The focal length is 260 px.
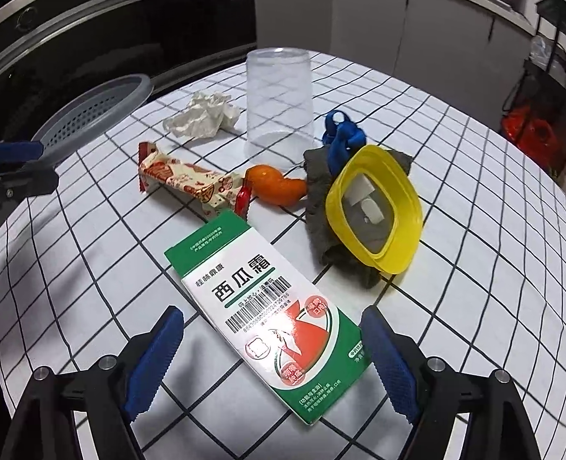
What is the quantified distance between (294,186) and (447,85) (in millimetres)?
1100

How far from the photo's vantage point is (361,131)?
0.553 ft

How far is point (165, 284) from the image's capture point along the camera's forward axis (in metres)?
0.15

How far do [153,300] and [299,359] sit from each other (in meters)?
0.10

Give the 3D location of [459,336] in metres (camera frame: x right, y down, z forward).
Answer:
(0.120, 0.069, 0.133)

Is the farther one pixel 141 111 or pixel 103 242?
pixel 141 111

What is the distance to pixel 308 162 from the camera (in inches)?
6.93

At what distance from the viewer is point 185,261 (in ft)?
0.45

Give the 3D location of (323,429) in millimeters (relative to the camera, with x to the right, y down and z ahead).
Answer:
(23, 104, 105)

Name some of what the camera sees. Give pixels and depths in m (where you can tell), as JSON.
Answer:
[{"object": "dark cloth", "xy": [320, 212]}, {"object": "flat glossy carton", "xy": [271, 310], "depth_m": 0.120}]

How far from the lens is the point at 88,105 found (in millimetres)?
394

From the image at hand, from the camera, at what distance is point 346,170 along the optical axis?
0.14 m

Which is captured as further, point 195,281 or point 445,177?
point 445,177

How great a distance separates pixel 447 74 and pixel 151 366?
1232 millimetres

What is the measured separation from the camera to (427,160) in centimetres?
24.2

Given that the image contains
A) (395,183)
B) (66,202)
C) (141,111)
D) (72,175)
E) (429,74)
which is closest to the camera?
(395,183)

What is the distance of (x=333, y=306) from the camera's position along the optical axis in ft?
0.40

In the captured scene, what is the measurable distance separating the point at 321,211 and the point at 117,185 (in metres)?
0.20
